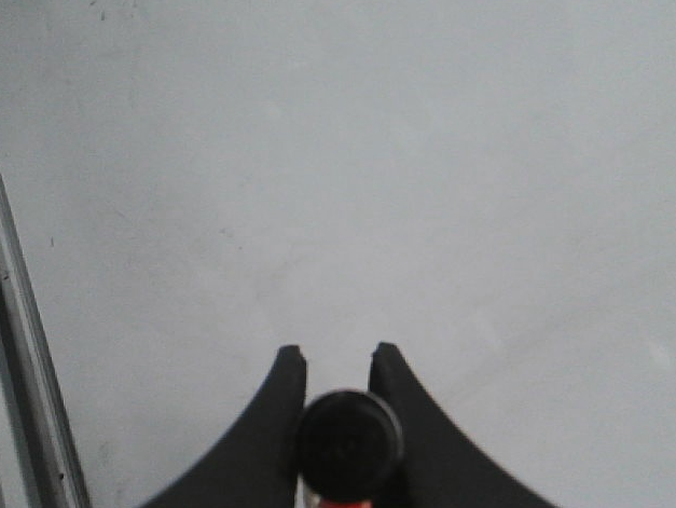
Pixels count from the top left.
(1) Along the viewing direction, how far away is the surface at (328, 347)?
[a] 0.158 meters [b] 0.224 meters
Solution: [b] 0.224 meters
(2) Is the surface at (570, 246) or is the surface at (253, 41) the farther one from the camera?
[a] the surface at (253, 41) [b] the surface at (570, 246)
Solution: [a] the surface at (253, 41)
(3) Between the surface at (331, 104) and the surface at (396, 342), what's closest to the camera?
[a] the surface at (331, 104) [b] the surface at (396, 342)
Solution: [b] the surface at (396, 342)
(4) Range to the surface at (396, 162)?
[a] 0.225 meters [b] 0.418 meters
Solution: [a] 0.225 meters
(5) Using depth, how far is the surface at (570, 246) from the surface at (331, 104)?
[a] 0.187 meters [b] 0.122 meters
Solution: [b] 0.122 meters
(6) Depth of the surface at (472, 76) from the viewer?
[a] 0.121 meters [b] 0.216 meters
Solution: [b] 0.216 meters
